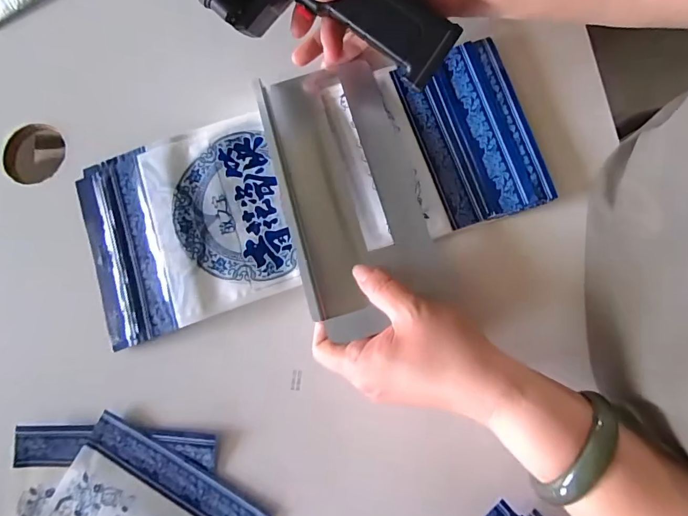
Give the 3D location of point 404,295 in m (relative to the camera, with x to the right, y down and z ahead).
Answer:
(0.040, 0.023, 0.270)

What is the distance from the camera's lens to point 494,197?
325 millimetres

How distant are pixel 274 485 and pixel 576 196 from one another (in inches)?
12.49

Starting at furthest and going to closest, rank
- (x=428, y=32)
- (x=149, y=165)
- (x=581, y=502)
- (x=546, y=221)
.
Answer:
(x=149, y=165) → (x=546, y=221) → (x=428, y=32) → (x=581, y=502)

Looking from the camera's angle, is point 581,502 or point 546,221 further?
point 546,221

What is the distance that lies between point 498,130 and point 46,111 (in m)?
0.413

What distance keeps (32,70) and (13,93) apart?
0.087ft

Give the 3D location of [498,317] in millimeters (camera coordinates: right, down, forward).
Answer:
(120, 45, 314)

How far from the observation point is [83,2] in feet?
1.258

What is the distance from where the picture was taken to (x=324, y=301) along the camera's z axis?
1.007ft

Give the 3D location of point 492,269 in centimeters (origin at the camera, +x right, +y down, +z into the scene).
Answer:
(11.9, 0.8, 32.1)

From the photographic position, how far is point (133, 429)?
1.109 feet

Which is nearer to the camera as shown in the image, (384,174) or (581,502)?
(581,502)

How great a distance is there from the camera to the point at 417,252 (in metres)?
0.325

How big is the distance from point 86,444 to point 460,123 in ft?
1.264

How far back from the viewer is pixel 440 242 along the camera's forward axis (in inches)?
12.84

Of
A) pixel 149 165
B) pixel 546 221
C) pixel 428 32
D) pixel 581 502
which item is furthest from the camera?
pixel 149 165

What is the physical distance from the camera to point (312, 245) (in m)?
0.326

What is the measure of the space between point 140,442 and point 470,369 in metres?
0.254

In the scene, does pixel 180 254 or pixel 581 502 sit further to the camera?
pixel 180 254

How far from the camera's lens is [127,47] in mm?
394

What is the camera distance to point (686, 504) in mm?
216

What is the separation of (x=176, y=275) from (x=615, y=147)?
374 mm
